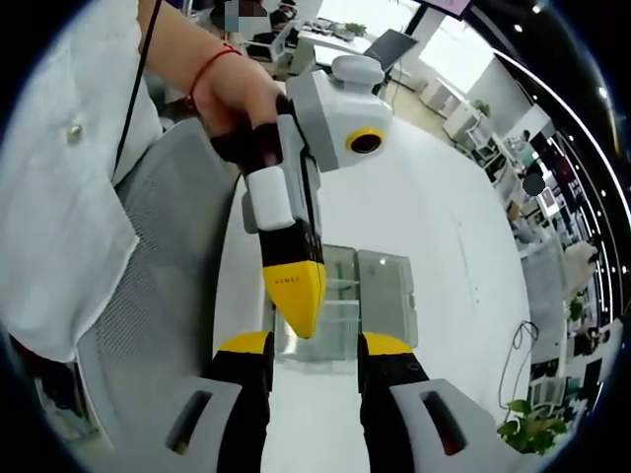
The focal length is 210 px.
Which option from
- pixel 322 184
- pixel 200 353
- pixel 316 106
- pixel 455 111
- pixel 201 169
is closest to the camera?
pixel 316 106

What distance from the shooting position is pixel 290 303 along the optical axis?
0.109 metres

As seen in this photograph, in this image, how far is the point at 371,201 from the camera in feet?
1.388

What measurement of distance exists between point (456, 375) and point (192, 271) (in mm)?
545

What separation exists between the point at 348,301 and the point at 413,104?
14.228 feet

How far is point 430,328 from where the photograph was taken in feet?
1.113

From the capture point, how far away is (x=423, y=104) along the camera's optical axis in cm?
341.2

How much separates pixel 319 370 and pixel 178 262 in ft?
0.788

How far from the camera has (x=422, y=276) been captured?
0.384 m

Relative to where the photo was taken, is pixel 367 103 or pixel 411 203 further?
pixel 411 203

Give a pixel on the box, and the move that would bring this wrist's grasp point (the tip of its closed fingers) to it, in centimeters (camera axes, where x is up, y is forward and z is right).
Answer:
(364, 286), offset (-0.6, 18.0, 6.8)

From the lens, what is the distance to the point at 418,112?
116.10 inches

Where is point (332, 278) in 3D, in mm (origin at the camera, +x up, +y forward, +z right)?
(-58, 320, 25)

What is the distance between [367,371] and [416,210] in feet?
1.544

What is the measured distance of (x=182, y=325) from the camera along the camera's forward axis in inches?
8.15

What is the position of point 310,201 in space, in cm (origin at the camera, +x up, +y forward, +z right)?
(2.8, 14.7, -0.4)

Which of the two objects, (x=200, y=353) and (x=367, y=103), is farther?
(x=200, y=353)

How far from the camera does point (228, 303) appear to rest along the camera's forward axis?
0.260m
